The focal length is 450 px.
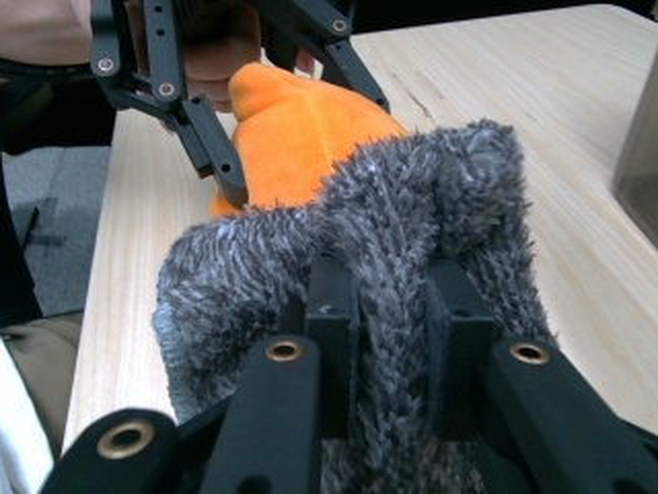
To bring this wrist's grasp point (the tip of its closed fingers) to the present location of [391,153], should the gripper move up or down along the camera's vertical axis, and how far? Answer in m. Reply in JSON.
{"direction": "up", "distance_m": 0.024}

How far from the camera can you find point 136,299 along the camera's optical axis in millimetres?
252

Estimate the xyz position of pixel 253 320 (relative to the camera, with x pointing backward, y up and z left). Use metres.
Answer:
(-0.083, -0.014, 0.014)

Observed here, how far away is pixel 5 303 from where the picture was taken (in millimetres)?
465

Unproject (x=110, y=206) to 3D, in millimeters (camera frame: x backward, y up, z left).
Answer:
(-311, 28, 152)

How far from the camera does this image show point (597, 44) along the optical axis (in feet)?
1.559

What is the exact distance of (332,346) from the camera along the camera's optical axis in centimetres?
6.9

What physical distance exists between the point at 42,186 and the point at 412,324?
1.684 m

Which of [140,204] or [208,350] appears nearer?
[208,350]

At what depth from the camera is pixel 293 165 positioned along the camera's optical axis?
4.60 inches

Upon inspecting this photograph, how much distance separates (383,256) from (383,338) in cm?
1.4

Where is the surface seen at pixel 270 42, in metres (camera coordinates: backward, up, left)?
(-0.202, 0.093, 0.026)

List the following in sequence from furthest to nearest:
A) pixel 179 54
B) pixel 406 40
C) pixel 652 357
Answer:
pixel 406 40
pixel 652 357
pixel 179 54

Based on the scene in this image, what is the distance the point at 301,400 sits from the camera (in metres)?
0.057

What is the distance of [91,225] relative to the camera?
1313 millimetres

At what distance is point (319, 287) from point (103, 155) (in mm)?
1723

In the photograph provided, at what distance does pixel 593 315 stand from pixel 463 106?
228 mm

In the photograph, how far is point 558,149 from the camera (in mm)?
338

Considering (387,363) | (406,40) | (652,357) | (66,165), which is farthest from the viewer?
(66,165)

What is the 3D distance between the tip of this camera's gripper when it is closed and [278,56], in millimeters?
136

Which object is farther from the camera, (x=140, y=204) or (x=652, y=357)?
(x=140, y=204)

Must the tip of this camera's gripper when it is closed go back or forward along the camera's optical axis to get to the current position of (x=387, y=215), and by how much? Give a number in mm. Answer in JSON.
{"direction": "back", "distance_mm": 34}

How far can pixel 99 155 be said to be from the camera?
1574 millimetres

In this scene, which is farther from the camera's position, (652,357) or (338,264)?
(652,357)

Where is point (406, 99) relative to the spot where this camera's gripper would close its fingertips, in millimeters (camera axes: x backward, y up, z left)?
(-291, 140, -59)

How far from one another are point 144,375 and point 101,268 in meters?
0.086
